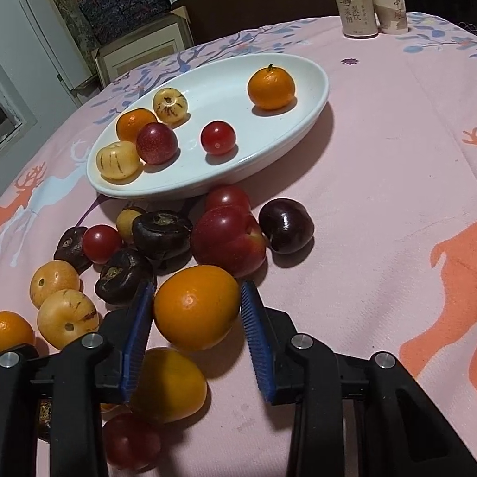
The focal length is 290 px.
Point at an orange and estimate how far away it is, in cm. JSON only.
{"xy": [197, 304], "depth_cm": 10.9}
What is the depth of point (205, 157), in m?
0.246
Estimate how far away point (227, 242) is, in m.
0.141
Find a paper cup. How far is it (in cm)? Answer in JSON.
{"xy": [388, 13], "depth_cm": 30.6}
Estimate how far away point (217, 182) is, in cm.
18.4
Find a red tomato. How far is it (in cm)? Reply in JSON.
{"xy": [130, 440], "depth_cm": 9.2}
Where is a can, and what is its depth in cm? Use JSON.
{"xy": [354, 3], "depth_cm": 31.1}
